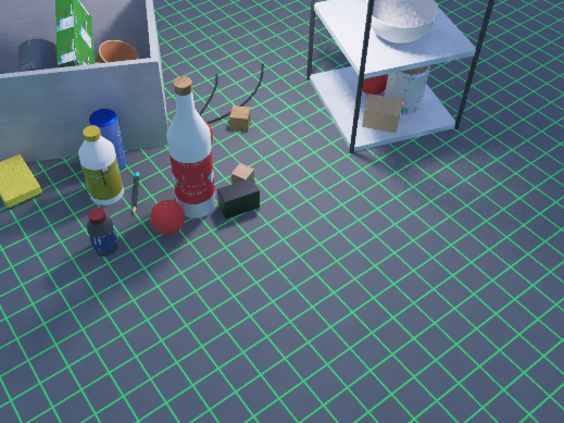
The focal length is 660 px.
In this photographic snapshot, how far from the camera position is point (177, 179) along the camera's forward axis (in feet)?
3.935

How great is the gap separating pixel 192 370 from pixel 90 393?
0.528 ft

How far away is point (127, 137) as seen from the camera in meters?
1.359

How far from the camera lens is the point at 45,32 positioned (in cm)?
145.2

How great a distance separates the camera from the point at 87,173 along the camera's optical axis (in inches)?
48.12

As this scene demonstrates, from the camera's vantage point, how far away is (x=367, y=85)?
1.455 m

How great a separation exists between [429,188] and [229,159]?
40.9cm

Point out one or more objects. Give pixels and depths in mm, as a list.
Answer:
- bowl (402, 14): 1342 mm
- box (381, 113): 1383 mm
- bottle (100, 168): 1208 mm

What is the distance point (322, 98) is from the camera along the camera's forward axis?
1.490 m

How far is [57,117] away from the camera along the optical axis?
1285 millimetres

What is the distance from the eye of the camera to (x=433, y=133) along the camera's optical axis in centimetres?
143.4

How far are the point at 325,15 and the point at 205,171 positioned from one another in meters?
0.441

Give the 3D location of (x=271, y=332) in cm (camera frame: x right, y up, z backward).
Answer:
(-1.9, -19.9, -111.4)

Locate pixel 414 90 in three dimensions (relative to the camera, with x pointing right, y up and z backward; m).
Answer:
(0.279, 0.254, -1.396)
